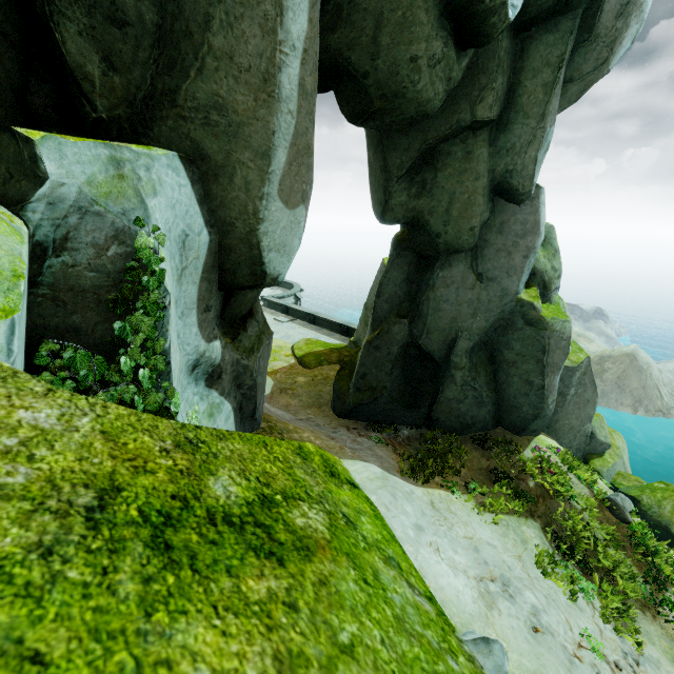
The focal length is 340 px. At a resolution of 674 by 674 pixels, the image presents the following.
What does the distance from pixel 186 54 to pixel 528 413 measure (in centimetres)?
1193

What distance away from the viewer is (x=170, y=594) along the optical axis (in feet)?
1.65

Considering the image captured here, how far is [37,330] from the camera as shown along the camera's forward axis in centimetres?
304

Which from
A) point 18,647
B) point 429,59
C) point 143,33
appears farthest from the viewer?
point 429,59

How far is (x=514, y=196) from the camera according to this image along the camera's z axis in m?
9.02

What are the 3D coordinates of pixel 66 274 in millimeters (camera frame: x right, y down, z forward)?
(-2400, -557, 2994)

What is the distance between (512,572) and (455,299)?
6954 millimetres

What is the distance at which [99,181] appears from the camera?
3.00 metres

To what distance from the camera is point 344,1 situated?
19.1 ft

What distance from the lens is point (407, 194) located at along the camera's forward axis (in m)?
9.13

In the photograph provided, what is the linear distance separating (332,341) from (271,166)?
18339 mm

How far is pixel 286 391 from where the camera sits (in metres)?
14.6

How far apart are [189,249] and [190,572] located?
13.5 ft

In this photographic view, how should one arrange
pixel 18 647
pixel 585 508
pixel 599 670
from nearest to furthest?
pixel 18 647 < pixel 599 670 < pixel 585 508

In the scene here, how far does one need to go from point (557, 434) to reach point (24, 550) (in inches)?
606

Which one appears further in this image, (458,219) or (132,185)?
(458,219)

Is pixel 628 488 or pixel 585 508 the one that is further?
pixel 628 488

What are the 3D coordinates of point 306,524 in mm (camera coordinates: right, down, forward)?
(-71, 447, 801)

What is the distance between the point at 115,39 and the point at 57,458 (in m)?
4.60

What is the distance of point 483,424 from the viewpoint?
451 inches

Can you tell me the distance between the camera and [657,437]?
3375cm

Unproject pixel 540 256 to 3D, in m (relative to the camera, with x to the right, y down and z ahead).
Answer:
(6.68, -2.64, 11.05)

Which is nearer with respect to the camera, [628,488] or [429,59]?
[429,59]
